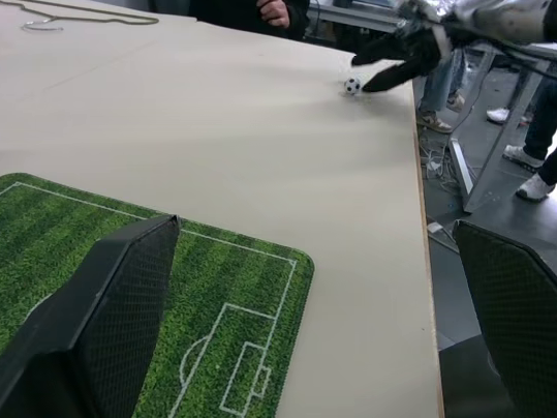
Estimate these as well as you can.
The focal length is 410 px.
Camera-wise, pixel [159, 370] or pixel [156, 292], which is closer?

Pixel [156, 292].

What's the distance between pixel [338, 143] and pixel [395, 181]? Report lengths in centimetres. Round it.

8 centimetres.

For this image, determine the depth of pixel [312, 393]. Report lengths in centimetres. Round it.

19 centimetres.

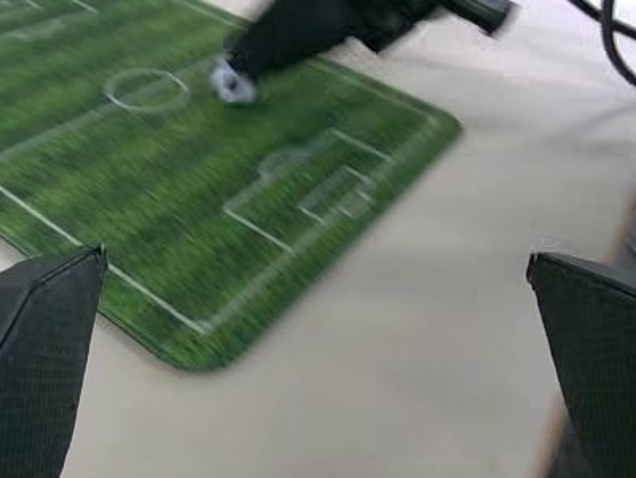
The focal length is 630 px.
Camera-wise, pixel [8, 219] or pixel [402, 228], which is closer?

Pixel [8, 219].

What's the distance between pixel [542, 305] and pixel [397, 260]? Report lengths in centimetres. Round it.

12 centimetres.

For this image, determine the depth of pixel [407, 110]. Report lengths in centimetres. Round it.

30 centimetres.

